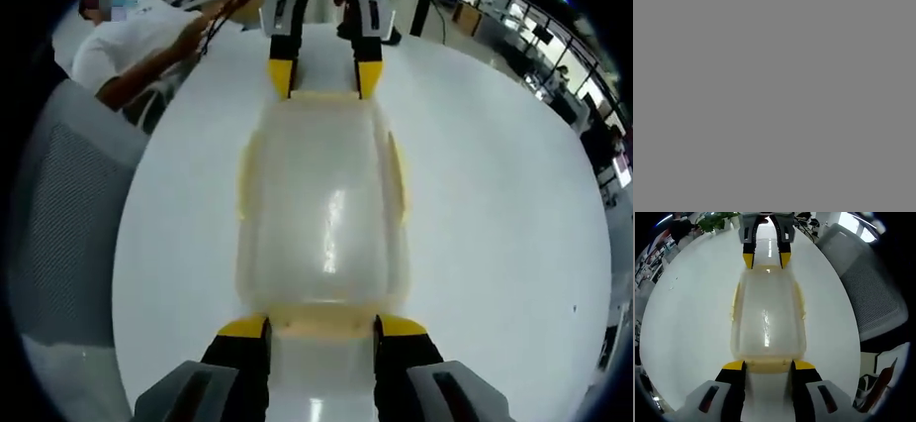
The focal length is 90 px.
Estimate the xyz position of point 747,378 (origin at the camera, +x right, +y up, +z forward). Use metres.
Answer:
(-0.037, -0.091, 0.113)

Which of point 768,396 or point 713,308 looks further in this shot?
point 713,308

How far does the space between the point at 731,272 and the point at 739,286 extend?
0.201 ft

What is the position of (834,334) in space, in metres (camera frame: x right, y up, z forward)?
(0.114, -0.030, 0.141)

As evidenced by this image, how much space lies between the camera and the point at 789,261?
0.21 metres

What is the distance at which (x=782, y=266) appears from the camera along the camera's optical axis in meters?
0.18

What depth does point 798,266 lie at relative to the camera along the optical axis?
202 millimetres

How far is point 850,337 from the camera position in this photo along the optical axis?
0.453 feet

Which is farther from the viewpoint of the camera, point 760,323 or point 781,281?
point 781,281

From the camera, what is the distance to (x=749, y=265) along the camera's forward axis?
16.9cm

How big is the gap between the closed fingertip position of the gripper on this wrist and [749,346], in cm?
3.3

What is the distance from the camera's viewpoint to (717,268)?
199mm

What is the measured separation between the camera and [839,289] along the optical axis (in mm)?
184

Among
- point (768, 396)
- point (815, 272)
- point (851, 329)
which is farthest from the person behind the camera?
point (815, 272)

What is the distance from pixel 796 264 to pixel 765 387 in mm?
269

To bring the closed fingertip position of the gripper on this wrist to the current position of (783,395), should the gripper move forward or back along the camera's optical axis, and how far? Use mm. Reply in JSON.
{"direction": "back", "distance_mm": 20}

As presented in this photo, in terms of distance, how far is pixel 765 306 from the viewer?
0.16 meters

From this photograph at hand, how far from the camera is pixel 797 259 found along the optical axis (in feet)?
0.71

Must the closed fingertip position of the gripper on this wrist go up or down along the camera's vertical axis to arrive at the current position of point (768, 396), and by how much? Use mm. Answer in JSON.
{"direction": "down", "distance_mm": 69}

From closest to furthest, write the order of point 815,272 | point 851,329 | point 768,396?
point 768,396 → point 851,329 → point 815,272

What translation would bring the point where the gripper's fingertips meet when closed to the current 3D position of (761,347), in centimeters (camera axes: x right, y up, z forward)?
(-1.3, 0.7, 0.8)

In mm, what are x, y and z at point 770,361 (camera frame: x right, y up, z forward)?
(-2, -62, 120)

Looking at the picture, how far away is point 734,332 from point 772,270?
0.498 ft

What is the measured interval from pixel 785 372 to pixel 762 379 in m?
0.04

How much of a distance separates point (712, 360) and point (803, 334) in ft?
0.52

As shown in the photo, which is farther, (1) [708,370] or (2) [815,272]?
(2) [815,272]

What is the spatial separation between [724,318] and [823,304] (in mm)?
187
